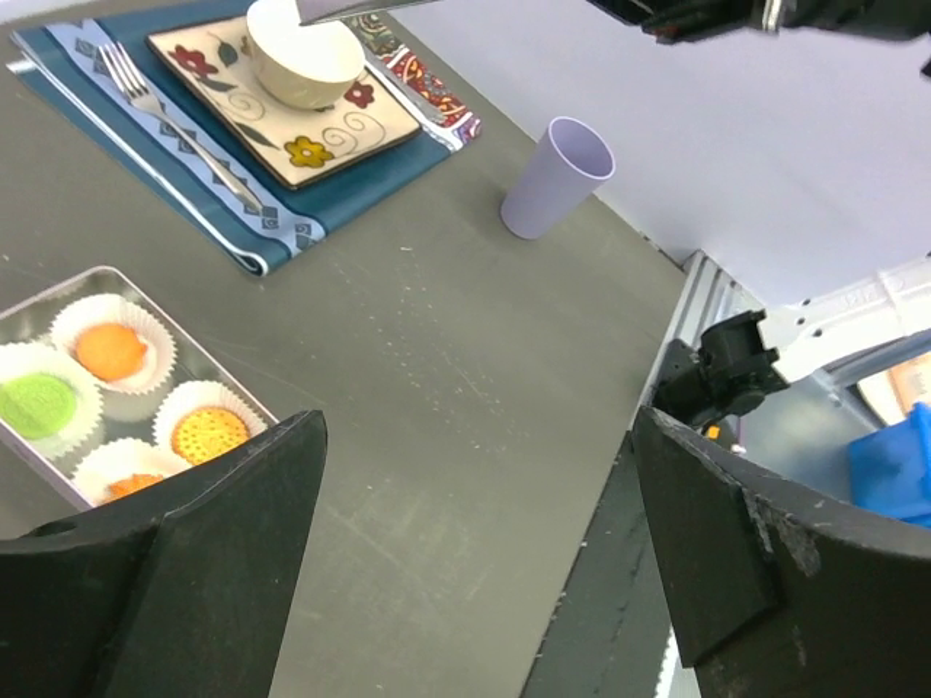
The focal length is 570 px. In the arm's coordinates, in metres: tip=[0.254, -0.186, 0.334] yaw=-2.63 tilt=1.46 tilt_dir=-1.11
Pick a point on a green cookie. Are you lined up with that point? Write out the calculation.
Green cookie: pixel (37, 400)
Where the gripper would land if lowered vertically: (284, 605)
Offset right in the image ≈ -0.183 m
Offset up in the image ≈ 0.105 m
Image right, in the arm's axes = (cos(yaw), sin(yaw)) = (cos(-2.63), sin(-2.63)) = (-0.872, -0.490)
Image up, in the arm's axes = (-sin(yaw), cos(yaw)) = (0.490, -0.872)
Move = offset right × image right + offset up × image up = -0.183 × (-0.872, -0.490) + 0.105 × (0.490, -0.872) = (0.211, -0.002) m
Target = tip + move = (0.254, -0.186) + (0.211, -0.002) = (0.465, -0.188) m
Length of the move = √(0.211² + (-0.002)²) = 0.211 m
Lined up (within 0.02 m)? 0.211 ≥ 0.02, so no
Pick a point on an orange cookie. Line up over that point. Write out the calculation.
Orange cookie: pixel (208, 432)
Where the gripper would land if lowered vertically: (284, 605)
Offset right in the image ≈ -0.077 m
Offset up in the image ≈ 0.105 m
Image right, in the arm's axes = (cos(yaw), sin(yaw)) = (cos(-2.63), sin(-2.63)) = (-0.872, -0.490)
Image up, in the arm's axes = (-sin(yaw), cos(yaw)) = (0.490, -0.872)
Move = offset right × image right + offset up × image up = -0.077 × (-0.872, -0.490) + 0.105 × (0.490, -0.872) = (0.119, -0.054) m
Target = tip + move = (0.254, -0.186) + (0.119, -0.054) = (0.373, -0.240) m
Length of the move = √(0.119² + (-0.054)²) = 0.131 m
Lined up already (within 0.02 m)? 0.131 ≥ 0.02, so no
